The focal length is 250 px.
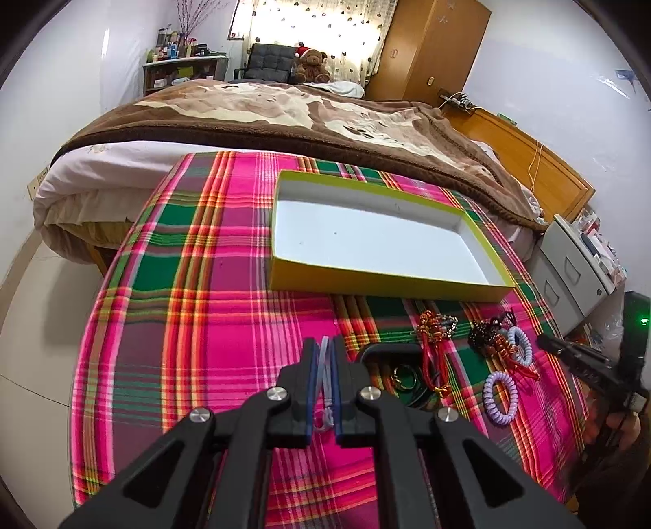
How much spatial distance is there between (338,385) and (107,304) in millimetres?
179

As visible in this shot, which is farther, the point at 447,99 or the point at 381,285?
the point at 447,99

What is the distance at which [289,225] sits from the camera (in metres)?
0.250

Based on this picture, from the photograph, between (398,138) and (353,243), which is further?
(398,138)

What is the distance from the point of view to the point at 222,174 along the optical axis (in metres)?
0.288

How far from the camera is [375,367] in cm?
17.0

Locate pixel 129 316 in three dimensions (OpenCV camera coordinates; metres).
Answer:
(-0.139, 0.027, 0.141)

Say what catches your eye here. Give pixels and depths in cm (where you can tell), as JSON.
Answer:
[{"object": "empty yellow-green box", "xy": [383, 281], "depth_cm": 19.5}, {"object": "pale grey cord bracelet", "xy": [324, 358]}, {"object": "tangled red charms", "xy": [433, 342], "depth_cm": 19.5}]

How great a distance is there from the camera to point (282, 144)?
0.471m

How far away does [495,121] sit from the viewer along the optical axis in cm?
115.9

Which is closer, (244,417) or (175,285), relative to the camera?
(244,417)

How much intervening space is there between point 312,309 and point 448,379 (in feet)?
0.420

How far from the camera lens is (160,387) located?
0.121 m

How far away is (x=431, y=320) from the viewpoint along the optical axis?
0.194m

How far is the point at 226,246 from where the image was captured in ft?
0.692

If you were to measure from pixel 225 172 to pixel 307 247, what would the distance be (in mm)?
173

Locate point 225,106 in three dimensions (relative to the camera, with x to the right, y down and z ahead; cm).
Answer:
(-33.5, -60.2, 67.0)

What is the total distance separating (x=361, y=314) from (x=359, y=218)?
0.440ft
